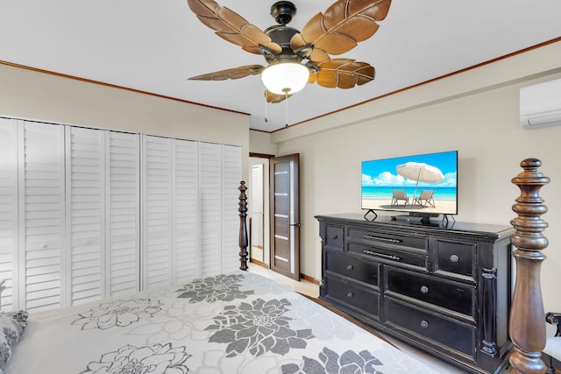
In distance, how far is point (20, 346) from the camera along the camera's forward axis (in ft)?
4.11

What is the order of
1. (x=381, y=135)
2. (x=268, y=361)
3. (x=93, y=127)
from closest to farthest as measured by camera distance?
(x=268, y=361) < (x=93, y=127) < (x=381, y=135)

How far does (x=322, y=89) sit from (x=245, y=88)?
812 millimetres

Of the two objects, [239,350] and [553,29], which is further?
[553,29]

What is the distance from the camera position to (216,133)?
350 centimetres

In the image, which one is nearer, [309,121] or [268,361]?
[268,361]

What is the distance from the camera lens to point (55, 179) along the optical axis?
248 cm

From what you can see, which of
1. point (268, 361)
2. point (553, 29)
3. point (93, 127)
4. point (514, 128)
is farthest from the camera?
point (93, 127)

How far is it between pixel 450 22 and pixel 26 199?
3.61 metres

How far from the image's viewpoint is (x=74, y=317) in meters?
1.55

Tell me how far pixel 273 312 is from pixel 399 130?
2467 millimetres

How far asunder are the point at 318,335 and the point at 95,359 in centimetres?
102

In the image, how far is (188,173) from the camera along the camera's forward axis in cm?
325

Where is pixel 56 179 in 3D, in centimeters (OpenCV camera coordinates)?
(-210, -7, 248)

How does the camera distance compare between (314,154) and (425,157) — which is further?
(314,154)

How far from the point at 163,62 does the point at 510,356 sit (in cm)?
275

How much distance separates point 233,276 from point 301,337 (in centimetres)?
106

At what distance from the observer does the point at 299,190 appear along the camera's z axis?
429 centimetres

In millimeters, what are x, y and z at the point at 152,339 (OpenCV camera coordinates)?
(-637, 757, 1316)

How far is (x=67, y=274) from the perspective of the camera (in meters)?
2.52

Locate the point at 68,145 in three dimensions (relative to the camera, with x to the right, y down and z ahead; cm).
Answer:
(-204, -40, 255)

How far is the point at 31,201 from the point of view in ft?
7.79

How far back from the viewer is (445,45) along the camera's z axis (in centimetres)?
198
